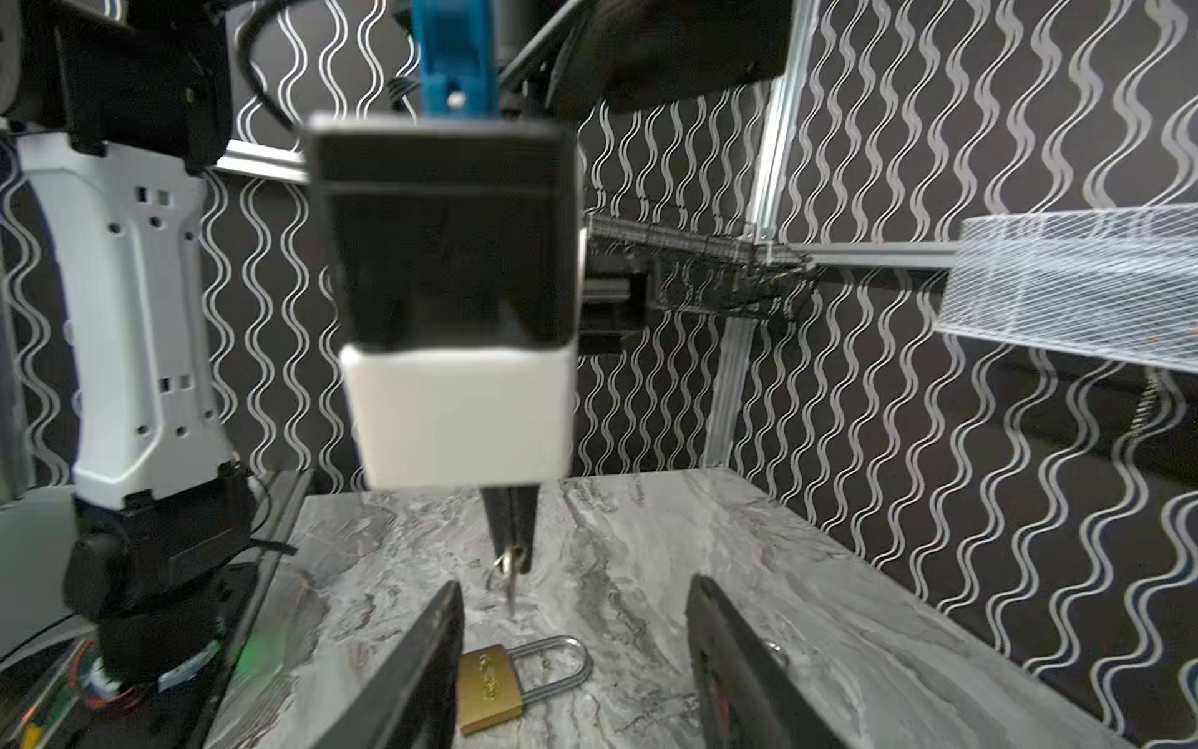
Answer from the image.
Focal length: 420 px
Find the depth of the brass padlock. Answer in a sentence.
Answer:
In camera coordinates, the brass padlock has a depth of 31.7 cm.
